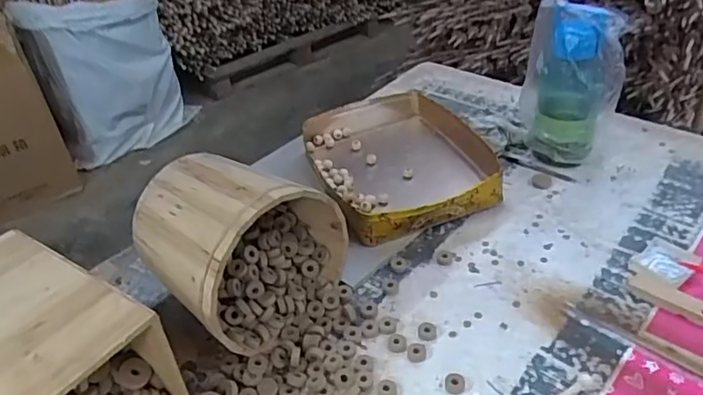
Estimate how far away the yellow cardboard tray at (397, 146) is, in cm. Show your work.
Opposite edges: (324, 190), (484, 138)
Physical size ≈ 31.7 cm
Size in pixels = sqrt((484 - 324)^2 + (190 - 138)^2) = 168 px
Focal length ≈ 560 px
Depth = focal length * physical size / size in pixels = 560 * 31.7 / 168 = 105.7 cm
